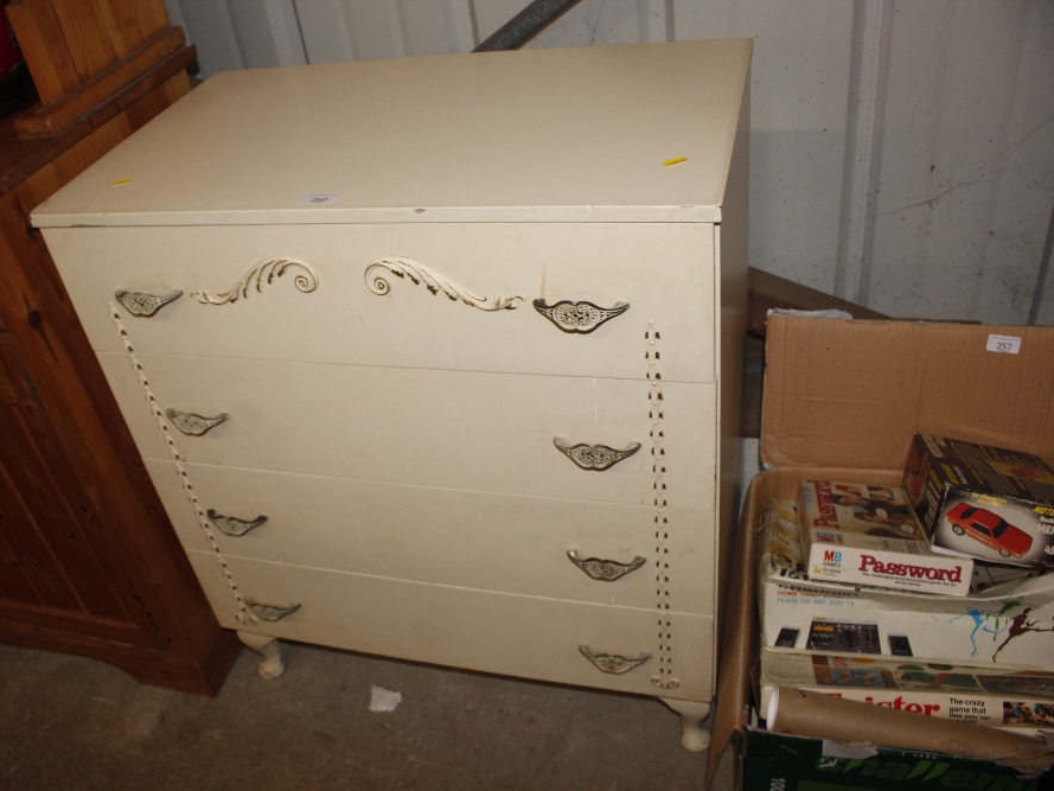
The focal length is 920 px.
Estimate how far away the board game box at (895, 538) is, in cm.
124.7
